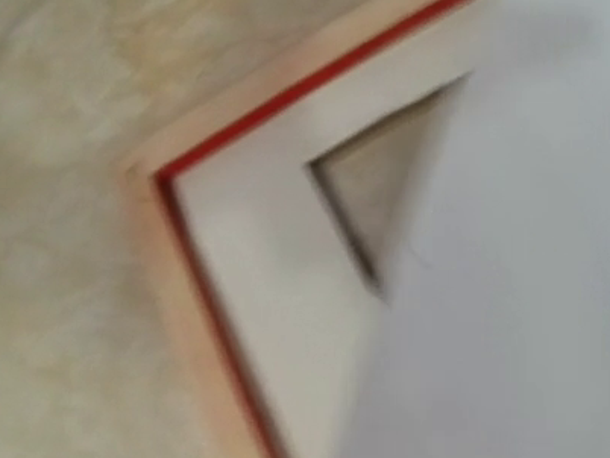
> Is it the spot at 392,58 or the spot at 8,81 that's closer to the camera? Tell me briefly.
That's the spot at 392,58.
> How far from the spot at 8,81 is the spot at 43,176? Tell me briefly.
That's roughly 0.066 meters.
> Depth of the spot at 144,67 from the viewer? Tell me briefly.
Roughly 0.332 meters from the viewpoint.
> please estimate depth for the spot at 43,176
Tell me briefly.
I'd estimate 0.332 meters.
